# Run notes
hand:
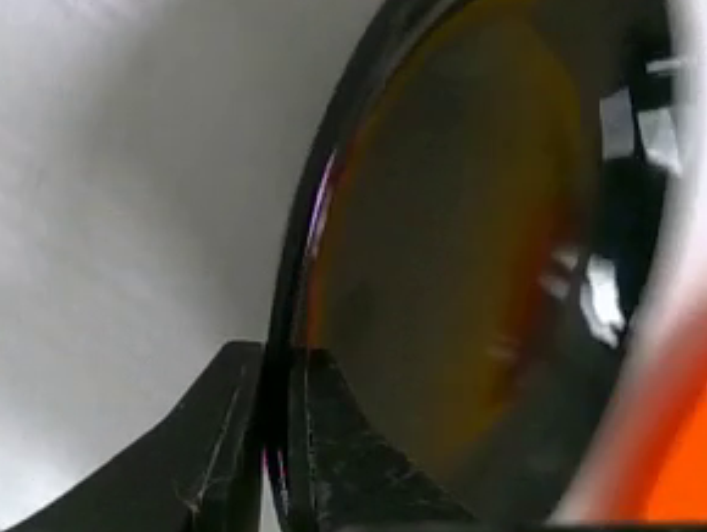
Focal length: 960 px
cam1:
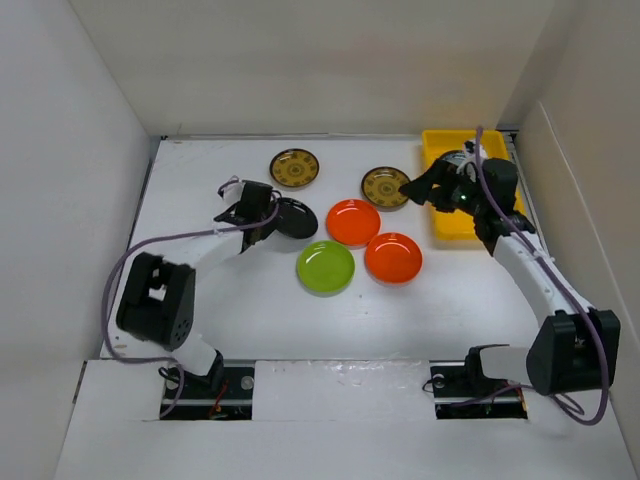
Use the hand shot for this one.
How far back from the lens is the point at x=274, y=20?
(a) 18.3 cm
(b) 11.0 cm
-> (a) 18.3 cm
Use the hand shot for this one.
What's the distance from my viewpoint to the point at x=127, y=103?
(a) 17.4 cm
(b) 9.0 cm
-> (a) 17.4 cm
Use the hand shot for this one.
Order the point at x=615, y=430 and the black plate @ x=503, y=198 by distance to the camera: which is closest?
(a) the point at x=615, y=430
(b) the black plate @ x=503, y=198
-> (b) the black plate @ x=503, y=198
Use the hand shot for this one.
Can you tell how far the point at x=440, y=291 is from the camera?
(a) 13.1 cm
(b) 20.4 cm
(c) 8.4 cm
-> (b) 20.4 cm
